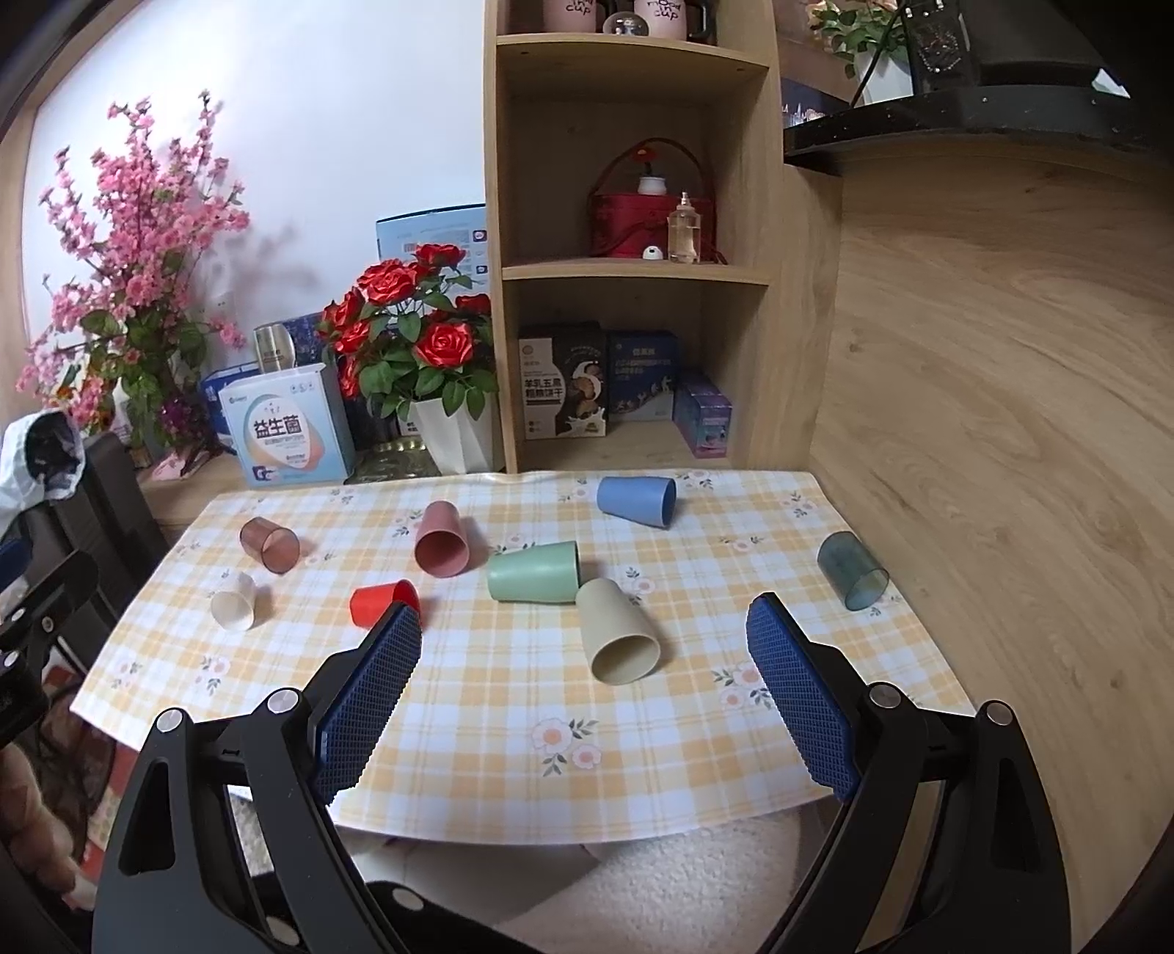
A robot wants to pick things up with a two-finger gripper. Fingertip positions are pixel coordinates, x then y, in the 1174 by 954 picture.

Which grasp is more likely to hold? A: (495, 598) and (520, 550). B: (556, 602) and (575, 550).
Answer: B

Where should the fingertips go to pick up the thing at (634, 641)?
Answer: [[562, 610], [643, 608]]

